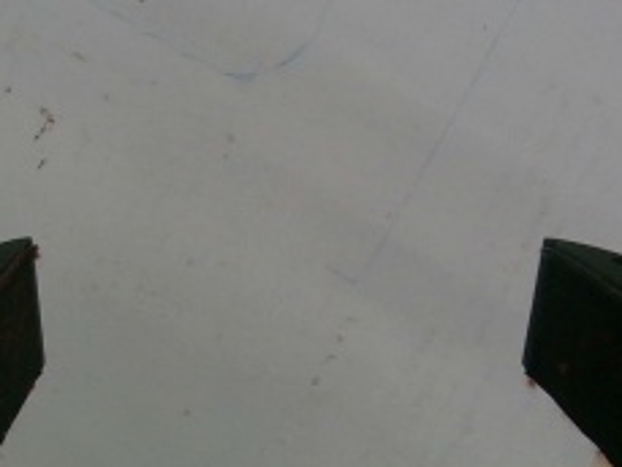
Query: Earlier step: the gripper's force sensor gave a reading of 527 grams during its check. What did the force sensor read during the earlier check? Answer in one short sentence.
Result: The force sensor read 527 grams.
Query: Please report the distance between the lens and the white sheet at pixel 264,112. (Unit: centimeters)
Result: 28.2
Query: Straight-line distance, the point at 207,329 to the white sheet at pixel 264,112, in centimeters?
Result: 10.7
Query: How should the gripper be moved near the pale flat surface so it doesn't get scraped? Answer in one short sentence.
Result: Lower the gripper slowly and stop before its dark jaws press or drag on the surface.
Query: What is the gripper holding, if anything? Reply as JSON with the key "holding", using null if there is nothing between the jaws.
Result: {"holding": null}
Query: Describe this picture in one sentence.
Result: Two dark gripper jaws stand apart at the left and right edges over a pale grey-white surface with faint blue lines and small brownish specks.
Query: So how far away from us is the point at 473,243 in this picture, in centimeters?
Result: 28.5
